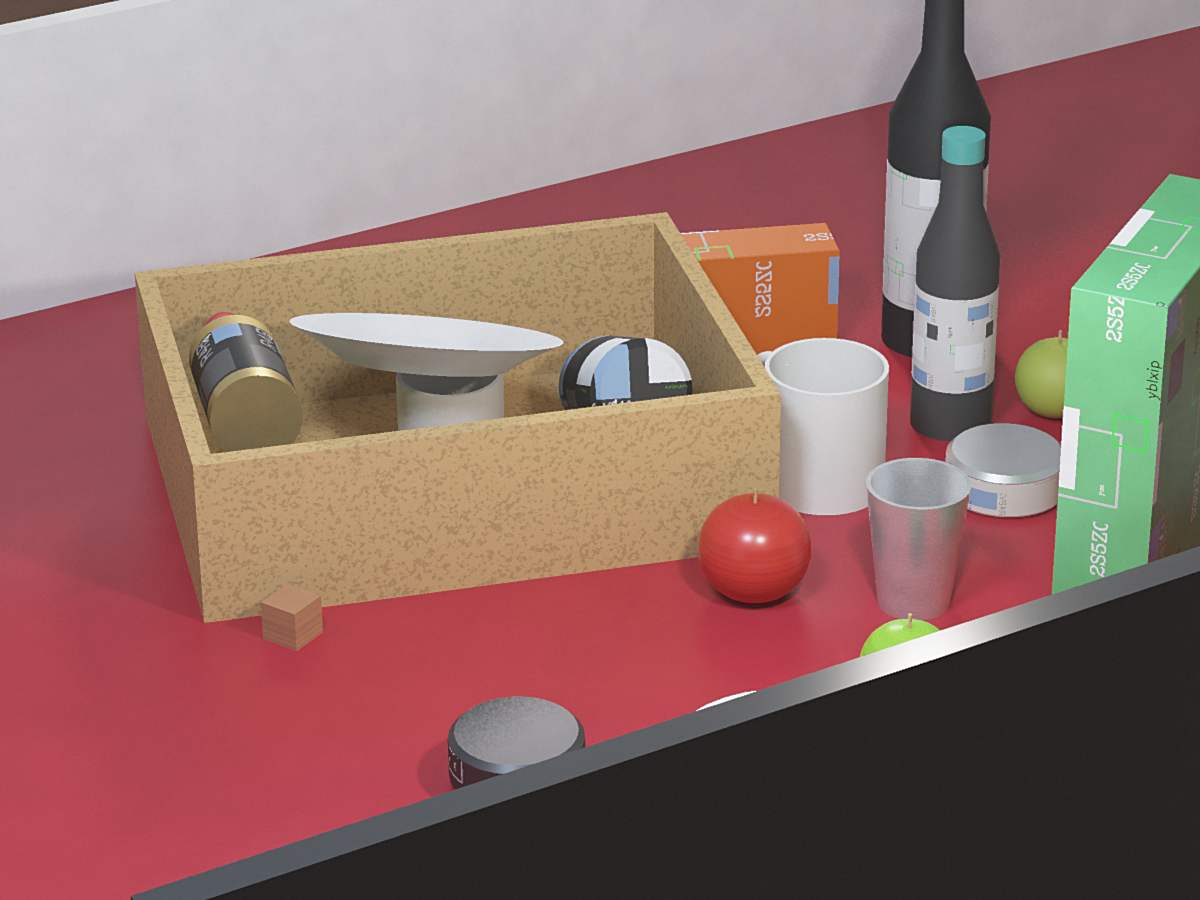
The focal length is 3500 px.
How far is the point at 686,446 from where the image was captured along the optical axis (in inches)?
93.29

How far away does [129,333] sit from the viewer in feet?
8.92

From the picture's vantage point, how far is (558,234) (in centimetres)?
259.5

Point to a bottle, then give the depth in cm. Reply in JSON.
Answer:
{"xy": [956, 299], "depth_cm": 250.1}

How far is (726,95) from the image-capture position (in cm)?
301.2

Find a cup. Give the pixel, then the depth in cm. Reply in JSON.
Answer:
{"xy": [916, 534], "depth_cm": 229.7}

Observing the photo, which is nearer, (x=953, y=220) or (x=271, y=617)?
(x=271, y=617)

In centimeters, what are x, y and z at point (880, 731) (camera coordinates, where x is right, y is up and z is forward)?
(14.1, -14.1, 175.6)

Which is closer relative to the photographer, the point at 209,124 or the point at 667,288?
the point at 667,288

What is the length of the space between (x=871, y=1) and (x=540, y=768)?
1506 millimetres

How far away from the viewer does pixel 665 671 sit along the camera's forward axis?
228.6 cm

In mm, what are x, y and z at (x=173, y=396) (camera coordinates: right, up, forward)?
(-289, 36, 2371)

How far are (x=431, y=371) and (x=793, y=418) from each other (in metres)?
0.26

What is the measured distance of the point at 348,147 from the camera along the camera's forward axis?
2.84m

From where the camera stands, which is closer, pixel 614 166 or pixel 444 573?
pixel 444 573

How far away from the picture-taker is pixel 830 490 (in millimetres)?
2454

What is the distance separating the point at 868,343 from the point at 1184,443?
0.51m

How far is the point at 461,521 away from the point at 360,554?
71mm

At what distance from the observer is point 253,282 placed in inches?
100.49
